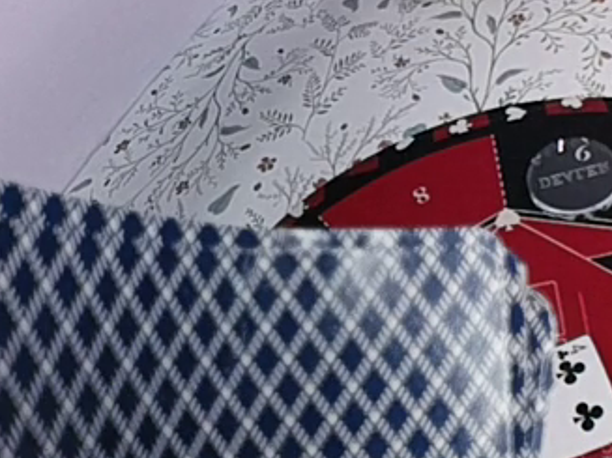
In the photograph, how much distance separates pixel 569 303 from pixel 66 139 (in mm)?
502

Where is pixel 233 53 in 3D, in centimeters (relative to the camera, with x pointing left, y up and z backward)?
(7.7, 18.4, -64.7)

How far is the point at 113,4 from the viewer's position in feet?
2.058

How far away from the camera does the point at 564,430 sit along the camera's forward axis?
286 millimetres

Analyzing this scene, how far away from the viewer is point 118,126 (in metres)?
0.654

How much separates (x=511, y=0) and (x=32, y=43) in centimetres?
44.9

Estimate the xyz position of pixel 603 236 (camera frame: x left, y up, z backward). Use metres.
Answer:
(-0.172, -0.005, -0.343)

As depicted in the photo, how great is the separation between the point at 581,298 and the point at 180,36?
1.798ft

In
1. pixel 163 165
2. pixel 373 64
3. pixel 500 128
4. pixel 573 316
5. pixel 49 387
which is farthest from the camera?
pixel 163 165

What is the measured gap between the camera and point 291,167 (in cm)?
49.7

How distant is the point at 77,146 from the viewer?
2.058 feet

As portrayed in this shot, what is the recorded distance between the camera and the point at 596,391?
0.291m

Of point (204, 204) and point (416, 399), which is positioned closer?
point (416, 399)

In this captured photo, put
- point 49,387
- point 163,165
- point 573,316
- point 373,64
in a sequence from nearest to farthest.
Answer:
point 49,387
point 573,316
point 373,64
point 163,165

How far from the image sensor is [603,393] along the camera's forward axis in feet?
0.947

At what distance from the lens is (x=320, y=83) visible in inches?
21.63

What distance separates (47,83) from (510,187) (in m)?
0.447

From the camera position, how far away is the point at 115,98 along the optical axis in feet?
2.141

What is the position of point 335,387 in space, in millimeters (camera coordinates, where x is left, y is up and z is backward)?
(-3, -14, -57)

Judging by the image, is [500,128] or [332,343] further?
[500,128]

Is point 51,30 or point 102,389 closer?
point 102,389

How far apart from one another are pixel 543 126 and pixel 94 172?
42.6cm

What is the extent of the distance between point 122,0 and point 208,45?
0.109 metres
